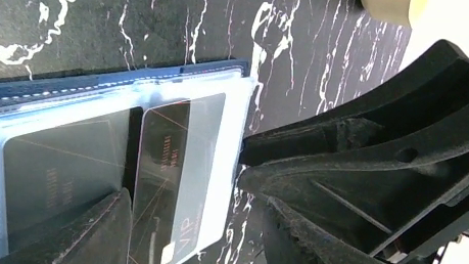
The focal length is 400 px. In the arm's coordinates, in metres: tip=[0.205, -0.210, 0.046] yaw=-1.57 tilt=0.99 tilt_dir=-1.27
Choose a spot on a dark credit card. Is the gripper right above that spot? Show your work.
Dark credit card: at (180, 131)
Spot straight below the gripper: (154, 183)
Offset right in the image: about 0.016 m
Offset up in the image: about 0.016 m
Image right, in the arm's axes = (cos(yaw), sin(yaw)) = (cos(-1.57), sin(-1.57)) = (0.001, -1.000)
Image up, in the arm's axes = (-sin(yaw), cos(yaw)) = (1.000, 0.001)
Move = offset right * image right + offset up * image up = 0.016 * (0.001, -1.000) + 0.016 * (1.000, 0.001) = (0.016, -0.016) m
New position = tip + move = (0.205, -0.210) + (0.016, -0.016) = (0.221, -0.226) m
Length of the move = sqrt(0.016^2 + (-0.016)^2) = 0.023 m
Lined up (within 0.02 m)? 0.023 >= 0.02, so no
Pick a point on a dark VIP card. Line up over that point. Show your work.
Dark VIP card: at (61, 169)
Spot straight below the gripper: (154, 183)
Offset right in the image: about -0.035 m
Offset up in the image: about 0.027 m
Image right, in the arm's axes = (cos(yaw), sin(yaw)) = (cos(-1.57), sin(-1.57)) = (0.001, -1.000)
Image up, in the arm's axes = (-sin(yaw), cos(yaw)) = (1.000, 0.001)
Move = offset right * image right + offset up * image up = -0.035 * (0.001, -1.000) + 0.027 * (1.000, 0.001) = (0.027, 0.035) m
New position = tip + move = (0.205, -0.210) + (0.027, 0.035) = (0.232, -0.175) m
Length of the move = sqrt(0.027^2 + 0.035^2) = 0.044 m
Lined up already (within 0.02 m)? 0.044 >= 0.02, so no
